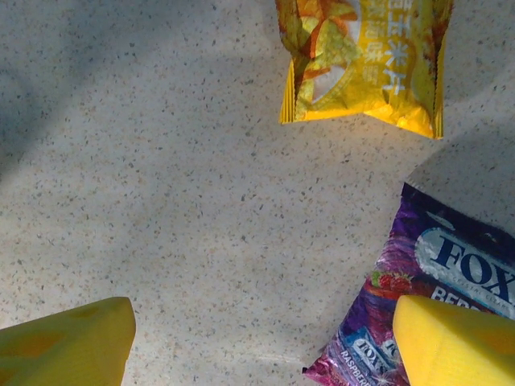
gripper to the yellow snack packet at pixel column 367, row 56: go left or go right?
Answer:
Going by the photo, right.
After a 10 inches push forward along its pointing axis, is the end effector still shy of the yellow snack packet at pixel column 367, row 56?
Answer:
no
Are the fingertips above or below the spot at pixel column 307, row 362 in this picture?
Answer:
In the picture, the fingertips are above the spot at pixel column 307, row 362.
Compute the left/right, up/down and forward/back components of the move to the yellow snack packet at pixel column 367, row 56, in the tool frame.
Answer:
It's 2.8 inches right, 2.5 inches up and 6.3 inches forward.
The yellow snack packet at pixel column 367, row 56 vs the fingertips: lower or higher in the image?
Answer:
In the image, the yellow snack packet at pixel column 367, row 56 appears higher than the fingertips.
